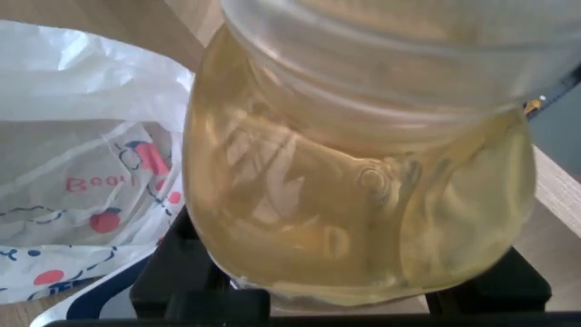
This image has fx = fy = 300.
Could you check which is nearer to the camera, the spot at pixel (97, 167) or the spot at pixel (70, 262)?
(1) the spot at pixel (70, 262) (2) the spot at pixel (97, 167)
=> (1)
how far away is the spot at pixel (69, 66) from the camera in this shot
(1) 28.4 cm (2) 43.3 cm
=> (1)
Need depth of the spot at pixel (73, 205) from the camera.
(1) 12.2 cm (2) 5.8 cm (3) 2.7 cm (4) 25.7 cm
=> (4)
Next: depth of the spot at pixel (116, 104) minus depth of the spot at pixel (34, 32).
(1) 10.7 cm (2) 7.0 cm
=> (2)
